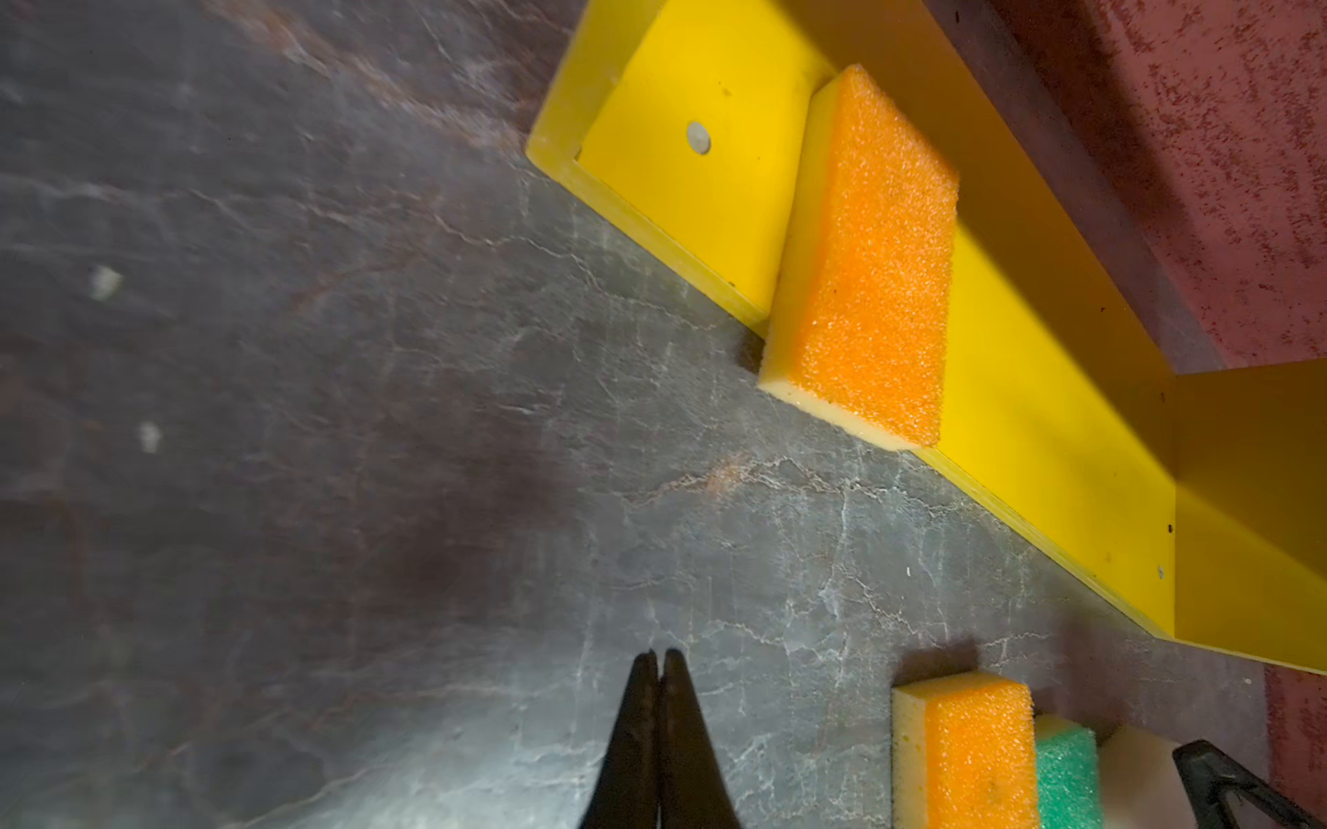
Query: Counting sideways only, which of the shelved orange sponge near (x=854, y=343) or the green-topped sponge near (x=1066, y=744) sits farther from the right side of the frame?
Result: the shelved orange sponge
Query: A laser rangefinder at the camera fires one pulse that strikes both the shelved orange sponge near (x=854, y=343) and the green-topped sponge near (x=1066, y=744). Does the reflection off the shelved orange sponge near (x=854, y=343) come back later?
Result: no
Query: If the screen darkens row by row starting at the top, which of the shelved orange sponge near (x=854, y=343) or the green-topped sponge near (x=1066, y=744) goes dark first?
Result: the shelved orange sponge
Query: Suppose the shelved orange sponge near (x=854, y=343) gets towed away from the green-topped sponge near (x=1066, y=744). Which side of the shelved orange sponge near (x=854, y=343) is at the back, right or left?
Result: right
Query: Does the shelved orange sponge near (x=854, y=343) fall short of being as far from the camera as the green-topped sponge near (x=1066, y=744)?
Result: yes
